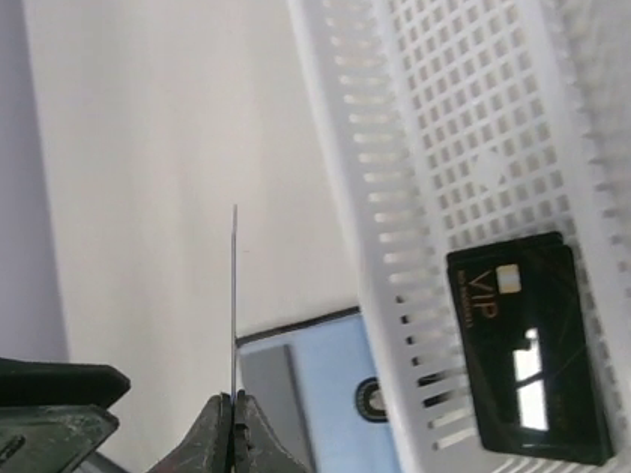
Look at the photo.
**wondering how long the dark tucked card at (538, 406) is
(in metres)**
0.089 metres

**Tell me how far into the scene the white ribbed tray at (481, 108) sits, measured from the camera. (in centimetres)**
24.5 centimetres

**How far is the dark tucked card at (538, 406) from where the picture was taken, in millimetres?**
236 millimetres

